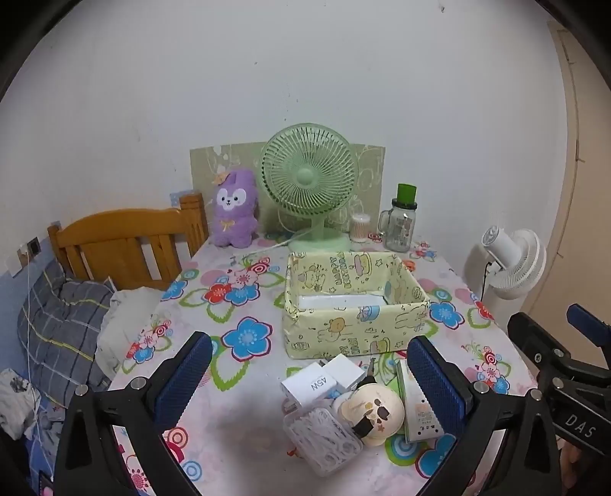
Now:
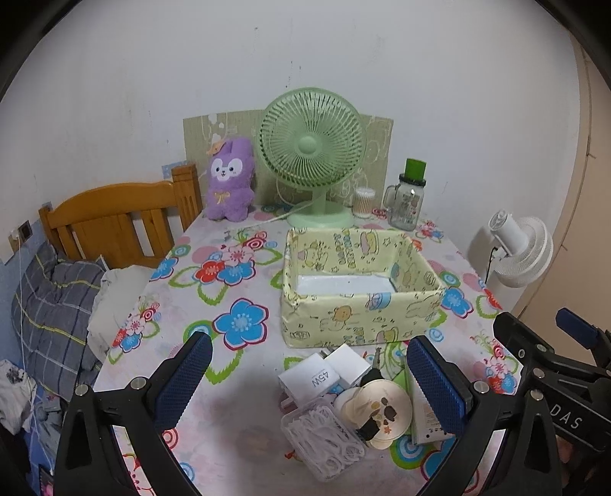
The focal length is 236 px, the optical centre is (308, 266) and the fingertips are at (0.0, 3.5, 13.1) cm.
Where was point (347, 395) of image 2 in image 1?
[343, 397]
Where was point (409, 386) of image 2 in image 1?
[401, 390]
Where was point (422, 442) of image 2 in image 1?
[415, 439]
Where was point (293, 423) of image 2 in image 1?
[295, 423]
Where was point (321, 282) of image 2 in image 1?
[319, 301]
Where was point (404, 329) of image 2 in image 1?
[395, 340]
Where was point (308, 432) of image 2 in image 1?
[308, 431]
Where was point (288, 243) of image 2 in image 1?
[289, 266]
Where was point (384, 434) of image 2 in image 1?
[378, 431]
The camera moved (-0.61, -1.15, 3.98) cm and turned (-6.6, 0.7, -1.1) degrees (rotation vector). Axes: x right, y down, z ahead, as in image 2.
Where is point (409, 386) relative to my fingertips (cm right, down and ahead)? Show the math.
Match in image 1: (401, 390)
Lens distortion: noticeable, but triangulation still works here
Corrected for the turn = (401, 390) rotated by (6.6, -0.7, 1.1) degrees = (391, 358)
Parallax in y = 358 - 386 = -28 px
Pixels from centre = 358 - 266 = 92 px
Depth = (focal length * move down - pixels from centre * move ahead) / parallax = (236 * (-1.15) - 92 * 3.98) / (-28) = (-271.4 - 366.16) / (-28) = -637.56 / (-28) = 22.8 cm
Right of the camera: about 11.7 cm
Down from the camera: about 13.8 cm
Offset = (right, down, depth) - fingertips = (11.7, 13.8, 22.8) - (0.0, 3.5, 13.1) = (11.7, 10.3, 9.7) cm
Between the fingers? no
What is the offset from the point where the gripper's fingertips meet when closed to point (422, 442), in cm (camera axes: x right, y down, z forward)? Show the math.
Match in image 1: (415, 439)
Lens distortion: too large to triangulate
Depth: about 16.9 cm
Right of the camera: about 11.8 cm
Down from the camera: about 18.0 cm
Offset = (right, down, depth) - fingertips = (11.8, 18.0, 16.9) - (0.0, 3.5, 13.1) = (11.8, 14.5, 3.8) cm
Between the fingers? no
